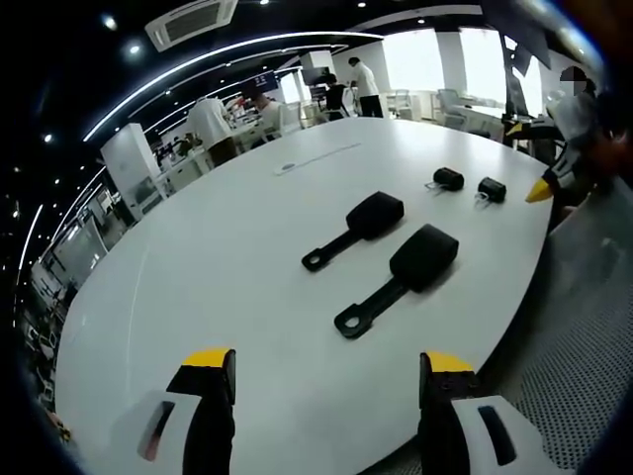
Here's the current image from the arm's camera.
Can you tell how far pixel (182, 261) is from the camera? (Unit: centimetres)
33.1 cm.
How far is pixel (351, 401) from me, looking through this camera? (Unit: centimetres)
13.8 cm or so.
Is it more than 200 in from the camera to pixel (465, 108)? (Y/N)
N.
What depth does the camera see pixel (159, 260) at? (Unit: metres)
0.361 m, roughly.
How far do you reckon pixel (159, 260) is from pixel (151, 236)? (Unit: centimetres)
roughly 22.4 cm
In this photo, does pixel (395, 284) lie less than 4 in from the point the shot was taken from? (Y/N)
N.
